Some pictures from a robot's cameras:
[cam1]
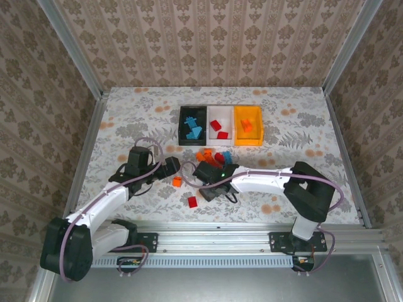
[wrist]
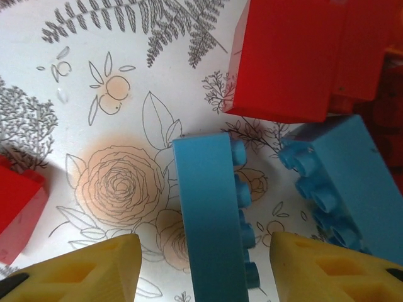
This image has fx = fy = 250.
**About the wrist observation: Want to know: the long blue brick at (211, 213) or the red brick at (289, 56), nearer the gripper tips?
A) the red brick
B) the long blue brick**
B

